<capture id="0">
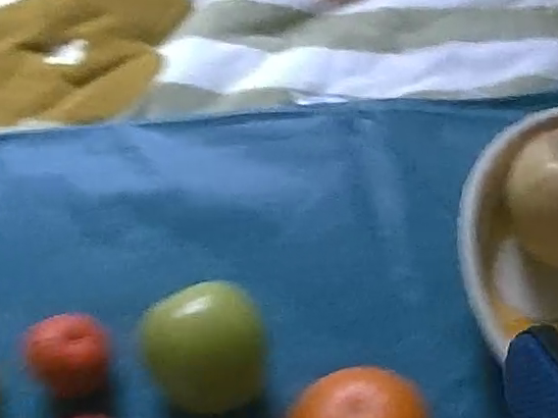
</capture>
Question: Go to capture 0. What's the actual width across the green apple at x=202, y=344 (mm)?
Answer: 50 mm

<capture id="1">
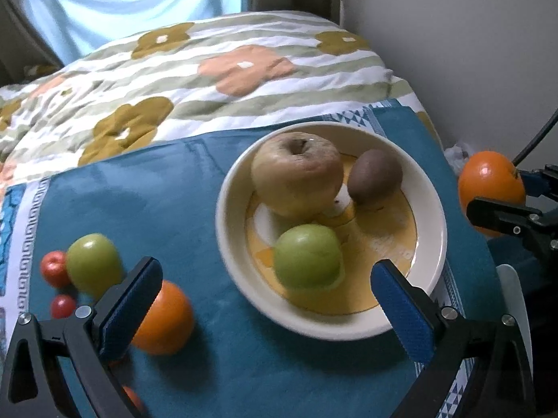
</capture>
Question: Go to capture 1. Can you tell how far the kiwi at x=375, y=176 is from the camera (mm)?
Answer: 197 mm

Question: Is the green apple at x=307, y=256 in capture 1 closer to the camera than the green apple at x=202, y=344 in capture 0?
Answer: yes

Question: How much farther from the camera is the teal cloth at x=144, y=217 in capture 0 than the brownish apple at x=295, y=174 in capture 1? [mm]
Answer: 158 mm

